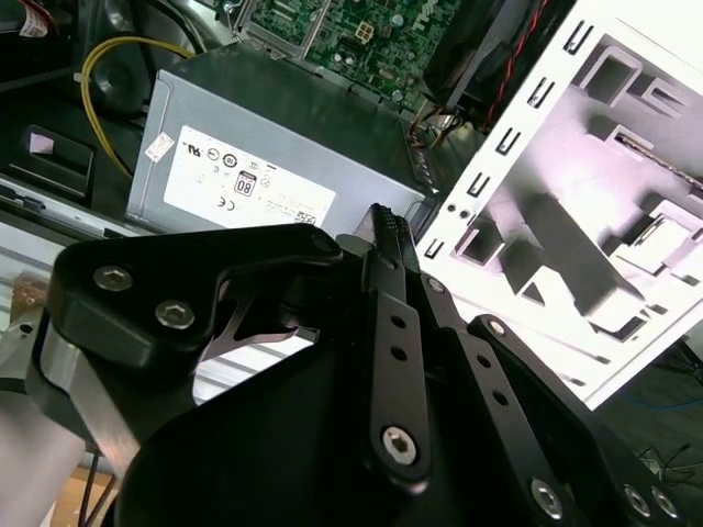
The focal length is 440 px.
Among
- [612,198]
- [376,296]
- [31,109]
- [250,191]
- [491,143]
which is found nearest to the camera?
[376,296]

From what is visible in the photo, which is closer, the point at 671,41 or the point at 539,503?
the point at 539,503

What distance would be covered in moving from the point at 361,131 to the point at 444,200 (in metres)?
0.081

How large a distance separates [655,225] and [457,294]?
0.180 metres

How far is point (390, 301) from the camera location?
10.0cm

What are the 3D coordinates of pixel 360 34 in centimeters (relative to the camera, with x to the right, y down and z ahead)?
(0.7, -15.4, 29.4)

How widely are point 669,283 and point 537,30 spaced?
0.368 metres

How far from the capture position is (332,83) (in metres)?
0.325

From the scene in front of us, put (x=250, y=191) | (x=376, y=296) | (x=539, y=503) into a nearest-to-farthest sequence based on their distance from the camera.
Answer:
(x=539, y=503), (x=376, y=296), (x=250, y=191)

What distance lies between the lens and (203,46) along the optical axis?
0.302 m

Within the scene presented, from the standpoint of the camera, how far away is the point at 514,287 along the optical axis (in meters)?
0.385

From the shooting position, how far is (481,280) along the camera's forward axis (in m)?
0.428

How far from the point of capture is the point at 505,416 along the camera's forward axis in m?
0.077

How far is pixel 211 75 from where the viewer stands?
0.211 metres

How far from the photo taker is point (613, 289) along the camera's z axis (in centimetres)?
25.3

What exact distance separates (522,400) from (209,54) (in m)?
0.233

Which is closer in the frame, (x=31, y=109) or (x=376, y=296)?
(x=376, y=296)

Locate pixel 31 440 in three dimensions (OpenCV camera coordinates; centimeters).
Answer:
(-29.1, 16.4, 39.1)

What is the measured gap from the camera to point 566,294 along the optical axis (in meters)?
0.430

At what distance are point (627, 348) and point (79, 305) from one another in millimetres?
535

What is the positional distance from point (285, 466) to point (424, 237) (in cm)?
15.9

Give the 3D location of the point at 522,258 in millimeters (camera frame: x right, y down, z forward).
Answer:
(154, -2, 389)

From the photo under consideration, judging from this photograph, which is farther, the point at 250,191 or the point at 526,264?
the point at 526,264
